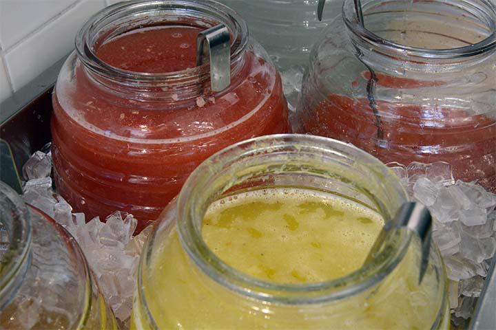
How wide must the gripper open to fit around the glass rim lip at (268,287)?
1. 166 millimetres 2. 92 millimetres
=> 1
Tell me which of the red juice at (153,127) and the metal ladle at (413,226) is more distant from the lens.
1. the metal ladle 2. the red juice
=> 2
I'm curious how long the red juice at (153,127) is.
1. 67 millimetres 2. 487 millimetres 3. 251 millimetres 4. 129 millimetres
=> 3
